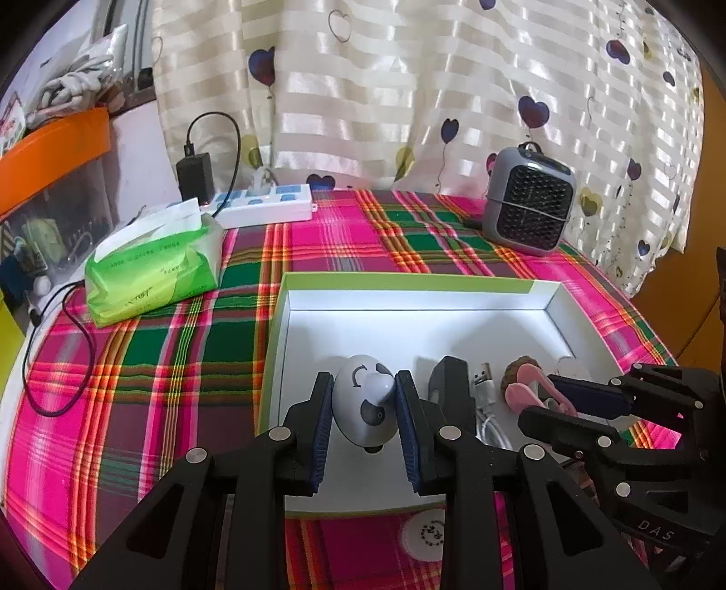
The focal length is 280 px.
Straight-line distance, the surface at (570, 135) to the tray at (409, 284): 50 cm.
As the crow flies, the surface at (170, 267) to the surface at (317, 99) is 29 cm.
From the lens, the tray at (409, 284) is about 20 cm away.
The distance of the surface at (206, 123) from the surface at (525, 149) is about 42 cm.
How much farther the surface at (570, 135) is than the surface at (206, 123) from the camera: 6 cm.
